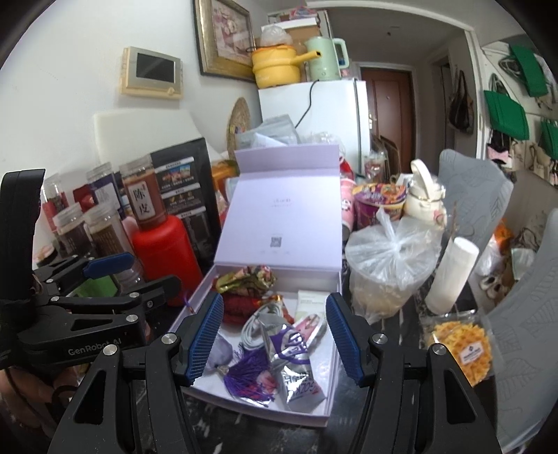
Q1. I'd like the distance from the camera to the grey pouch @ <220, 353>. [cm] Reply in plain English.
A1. The grey pouch @ <220, 353> is at a depth of 25.6 centimetres.

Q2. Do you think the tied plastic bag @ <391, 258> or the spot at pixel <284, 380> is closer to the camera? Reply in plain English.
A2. For the tied plastic bag @ <391, 258> versus the spot at pixel <284, 380>, closer to the camera is the spot at pixel <284, 380>.

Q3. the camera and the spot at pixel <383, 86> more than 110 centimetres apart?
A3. Yes

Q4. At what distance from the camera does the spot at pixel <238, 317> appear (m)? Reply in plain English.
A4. The camera is separated from the spot at pixel <238, 317> by 0.303 metres.

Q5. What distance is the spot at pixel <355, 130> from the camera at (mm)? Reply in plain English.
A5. From where the picture was taken, the spot at pixel <355, 130> is about 845 millimetres away.

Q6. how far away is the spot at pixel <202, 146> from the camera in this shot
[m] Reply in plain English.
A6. Relative to the camera, the spot at pixel <202, 146> sits at a depth of 0.381 metres.

